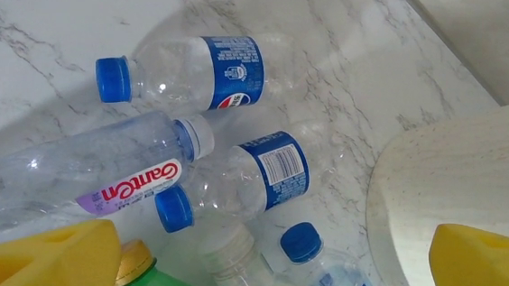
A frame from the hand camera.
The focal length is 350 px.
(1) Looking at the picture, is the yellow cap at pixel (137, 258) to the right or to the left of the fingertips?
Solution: Left
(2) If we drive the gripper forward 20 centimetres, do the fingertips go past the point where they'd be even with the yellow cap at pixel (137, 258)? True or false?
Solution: True
